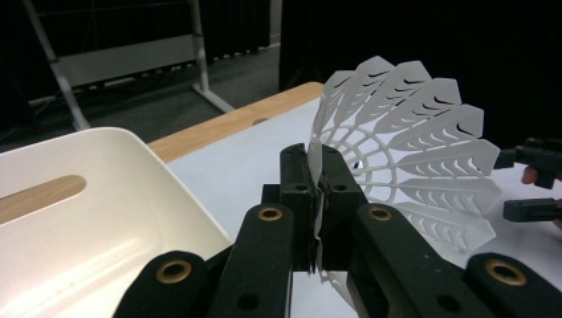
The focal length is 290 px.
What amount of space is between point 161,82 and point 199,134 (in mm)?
1774

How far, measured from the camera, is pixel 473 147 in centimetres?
13.1

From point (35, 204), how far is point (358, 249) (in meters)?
0.462

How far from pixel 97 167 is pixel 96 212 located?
0.052m

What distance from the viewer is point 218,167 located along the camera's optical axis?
17.47 inches

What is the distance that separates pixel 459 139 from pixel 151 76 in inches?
92.57

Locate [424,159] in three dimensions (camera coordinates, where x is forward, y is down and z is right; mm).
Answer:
(154, 0, 78)

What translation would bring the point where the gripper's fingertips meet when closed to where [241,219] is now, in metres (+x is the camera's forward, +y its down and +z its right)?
(0.255, 0.070, -0.059)

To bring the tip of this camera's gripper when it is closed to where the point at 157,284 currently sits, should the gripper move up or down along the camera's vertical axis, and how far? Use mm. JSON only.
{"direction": "down", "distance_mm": 16}

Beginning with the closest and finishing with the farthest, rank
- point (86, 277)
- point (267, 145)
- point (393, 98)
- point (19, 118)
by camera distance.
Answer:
point (393, 98)
point (86, 277)
point (267, 145)
point (19, 118)

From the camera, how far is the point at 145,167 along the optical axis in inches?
10.20

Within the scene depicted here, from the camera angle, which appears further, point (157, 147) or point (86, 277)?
point (157, 147)

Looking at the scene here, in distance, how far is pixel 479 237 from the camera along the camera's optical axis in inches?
5.18

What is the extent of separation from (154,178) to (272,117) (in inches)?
15.18

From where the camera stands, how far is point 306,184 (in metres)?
0.084

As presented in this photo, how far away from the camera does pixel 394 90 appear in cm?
13.4

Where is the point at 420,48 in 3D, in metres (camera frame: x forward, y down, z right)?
(1.074, -0.417, 0.530)

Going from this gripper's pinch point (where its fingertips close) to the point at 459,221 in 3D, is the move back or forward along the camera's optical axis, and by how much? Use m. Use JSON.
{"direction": "forward", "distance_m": 0.029}

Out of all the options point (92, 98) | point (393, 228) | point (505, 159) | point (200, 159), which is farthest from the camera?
point (92, 98)

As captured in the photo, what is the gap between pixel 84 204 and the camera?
278 millimetres

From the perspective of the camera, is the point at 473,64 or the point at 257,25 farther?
the point at 257,25

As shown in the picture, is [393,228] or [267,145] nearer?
[393,228]

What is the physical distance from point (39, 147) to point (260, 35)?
264.9 centimetres

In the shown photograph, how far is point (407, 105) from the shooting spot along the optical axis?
0.454 feet

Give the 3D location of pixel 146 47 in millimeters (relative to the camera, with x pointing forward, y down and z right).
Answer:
(1617, -636, -755)

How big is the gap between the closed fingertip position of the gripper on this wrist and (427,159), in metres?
0.079

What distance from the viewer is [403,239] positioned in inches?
2.45
